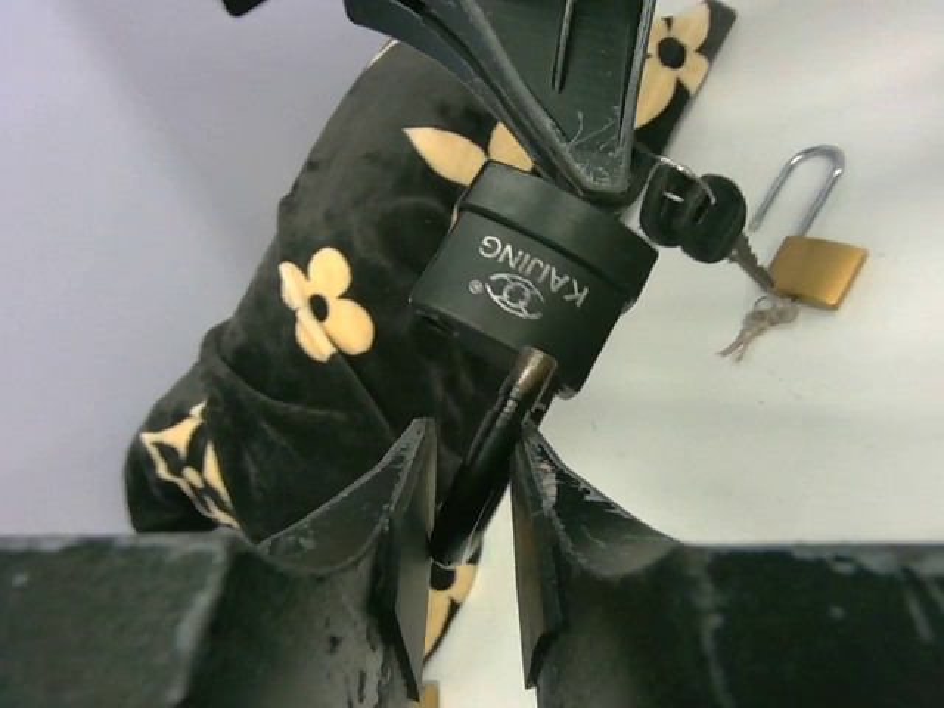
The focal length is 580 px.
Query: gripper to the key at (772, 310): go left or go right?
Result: Right
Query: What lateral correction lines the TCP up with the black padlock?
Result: Right by 1.7 cm
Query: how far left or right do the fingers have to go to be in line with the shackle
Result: Right by 27.2 cm
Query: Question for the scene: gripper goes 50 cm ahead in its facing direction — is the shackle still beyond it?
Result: No
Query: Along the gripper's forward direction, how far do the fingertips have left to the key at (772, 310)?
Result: Approx. 21.0 cm
